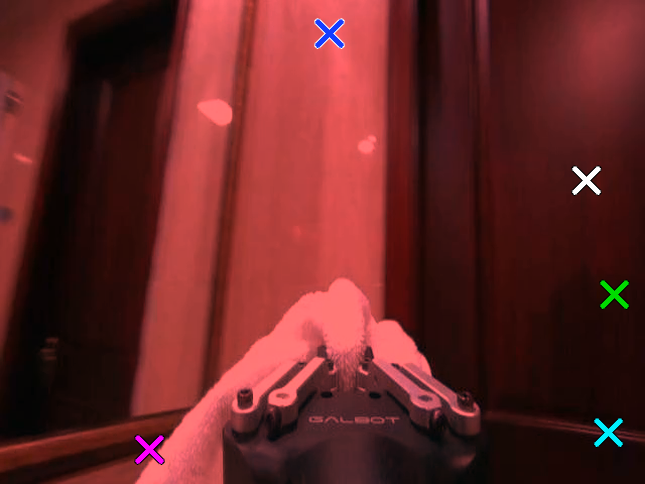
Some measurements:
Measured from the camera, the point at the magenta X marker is 56.6 cm away.
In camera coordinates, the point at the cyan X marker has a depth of 61.2 cm.
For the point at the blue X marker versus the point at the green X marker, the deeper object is the point at the blue X marker.
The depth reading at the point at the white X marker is 70.1 cm.
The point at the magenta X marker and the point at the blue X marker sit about 90.0 cm from each other.
